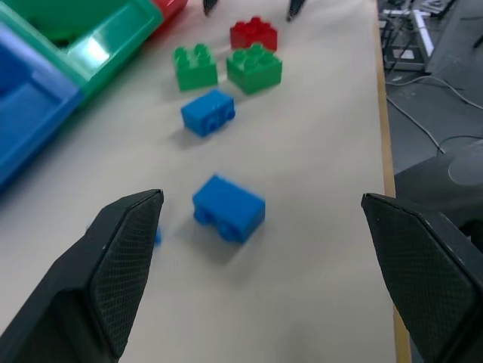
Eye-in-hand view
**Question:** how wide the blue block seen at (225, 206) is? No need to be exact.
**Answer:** 2cm

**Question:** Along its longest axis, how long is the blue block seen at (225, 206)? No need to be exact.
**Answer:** 3cm

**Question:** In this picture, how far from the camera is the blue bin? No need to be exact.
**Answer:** 17cm

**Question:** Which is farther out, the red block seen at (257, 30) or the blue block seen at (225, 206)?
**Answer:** the red block

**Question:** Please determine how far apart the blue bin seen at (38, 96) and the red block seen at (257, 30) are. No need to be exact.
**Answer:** 18cm

